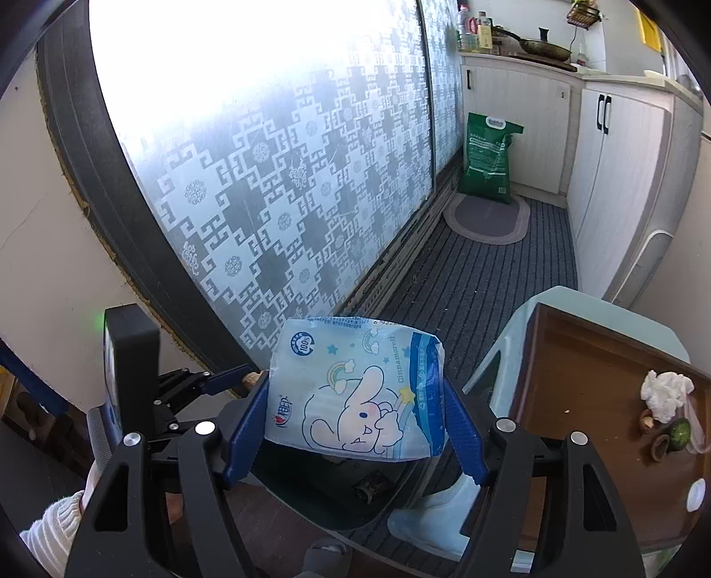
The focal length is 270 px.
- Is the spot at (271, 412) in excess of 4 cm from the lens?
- Yep.
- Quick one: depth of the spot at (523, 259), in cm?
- Roughly 84.5 cm.
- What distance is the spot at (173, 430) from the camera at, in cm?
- Roughly 13.7 cm.
